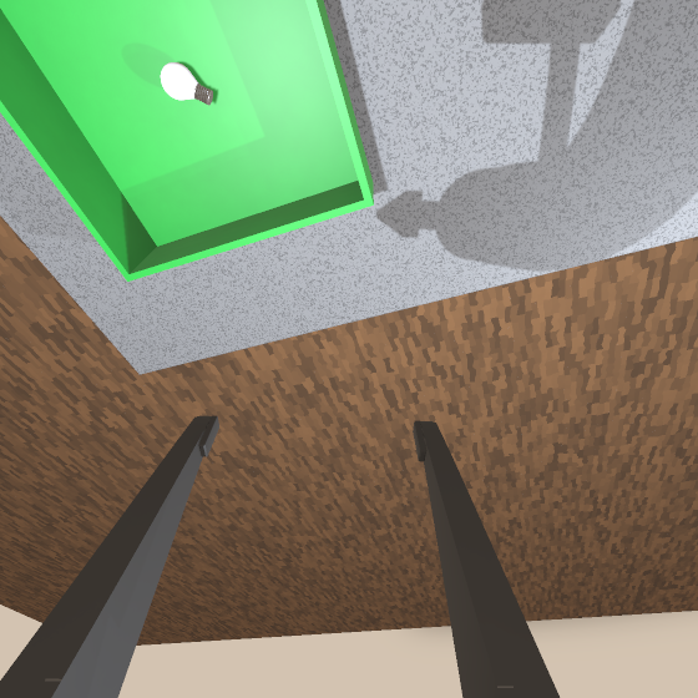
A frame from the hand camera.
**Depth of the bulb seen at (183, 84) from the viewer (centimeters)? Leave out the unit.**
36.2

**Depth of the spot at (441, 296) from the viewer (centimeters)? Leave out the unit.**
52.5

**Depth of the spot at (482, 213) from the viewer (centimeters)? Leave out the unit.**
45.5

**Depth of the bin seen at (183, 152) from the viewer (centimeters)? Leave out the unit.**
42.3

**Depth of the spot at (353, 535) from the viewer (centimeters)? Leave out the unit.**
269.4

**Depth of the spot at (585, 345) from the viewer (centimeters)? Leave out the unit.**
161.3

